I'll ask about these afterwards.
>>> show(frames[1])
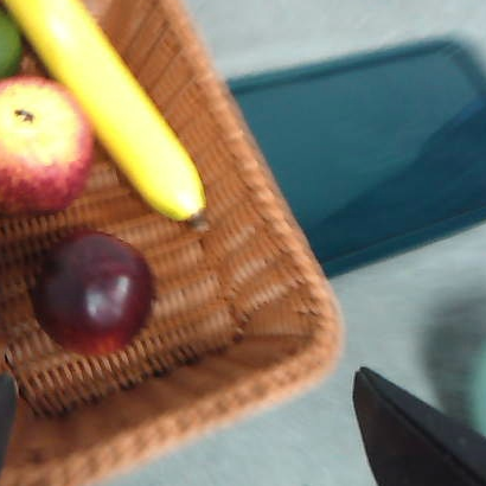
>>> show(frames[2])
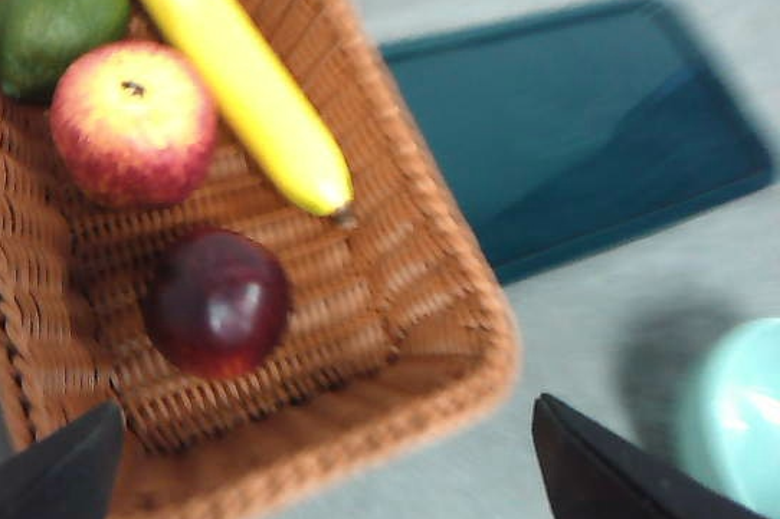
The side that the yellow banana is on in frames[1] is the left.
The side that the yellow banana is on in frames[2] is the left.
